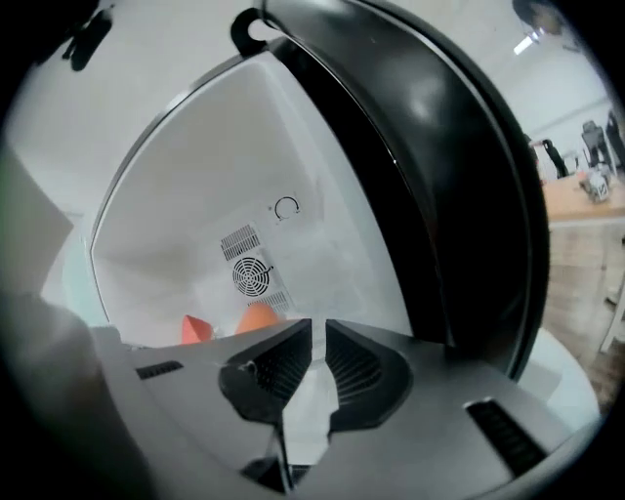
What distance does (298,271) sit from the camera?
10.79 inches

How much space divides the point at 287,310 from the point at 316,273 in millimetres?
98

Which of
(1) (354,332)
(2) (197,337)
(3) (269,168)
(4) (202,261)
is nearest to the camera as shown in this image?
(1) (354,332)

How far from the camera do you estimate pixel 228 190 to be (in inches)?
9.91

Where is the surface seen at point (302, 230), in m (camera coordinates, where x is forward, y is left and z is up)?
(0.267, 0.026, 0.030)

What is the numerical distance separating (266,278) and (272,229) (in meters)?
0.096

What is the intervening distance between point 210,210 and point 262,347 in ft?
0.993

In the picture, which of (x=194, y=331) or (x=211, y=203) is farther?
(x=211, y=203)

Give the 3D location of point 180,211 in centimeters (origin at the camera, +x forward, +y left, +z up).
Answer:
(24.8, 29.4, 7.8)

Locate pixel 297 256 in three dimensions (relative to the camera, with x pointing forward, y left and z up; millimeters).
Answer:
(272, 36, -16)

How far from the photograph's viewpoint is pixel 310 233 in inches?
10.46

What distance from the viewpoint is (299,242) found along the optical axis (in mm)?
269

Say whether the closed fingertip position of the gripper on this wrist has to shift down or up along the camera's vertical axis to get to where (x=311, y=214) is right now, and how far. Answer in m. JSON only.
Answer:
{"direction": "up", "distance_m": 0.113}

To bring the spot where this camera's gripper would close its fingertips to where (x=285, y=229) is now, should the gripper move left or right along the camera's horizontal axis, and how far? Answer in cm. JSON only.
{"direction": "left", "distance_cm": 5.0}

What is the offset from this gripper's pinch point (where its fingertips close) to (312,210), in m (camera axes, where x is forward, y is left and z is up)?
(0.153, 0.001, 0.119)

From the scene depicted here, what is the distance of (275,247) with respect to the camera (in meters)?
0.273

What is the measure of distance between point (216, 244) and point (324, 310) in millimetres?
264

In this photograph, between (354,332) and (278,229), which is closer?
(354,332)

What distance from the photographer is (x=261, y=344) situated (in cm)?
6.3

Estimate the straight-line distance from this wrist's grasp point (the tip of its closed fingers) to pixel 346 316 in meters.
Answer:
0.198

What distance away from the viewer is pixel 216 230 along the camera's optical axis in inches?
10.99

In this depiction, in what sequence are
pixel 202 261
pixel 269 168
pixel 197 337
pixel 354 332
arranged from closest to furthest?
1. pixel 354 332
2. pixel 197 337
3. pixel 269 168
4. pixel 202 261

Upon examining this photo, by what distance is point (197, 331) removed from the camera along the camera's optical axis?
181mm

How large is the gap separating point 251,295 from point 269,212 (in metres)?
0.169

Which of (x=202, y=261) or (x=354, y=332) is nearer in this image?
(x=354, y=332)

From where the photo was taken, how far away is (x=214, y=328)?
0.291 metres

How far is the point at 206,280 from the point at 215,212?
0.515ft
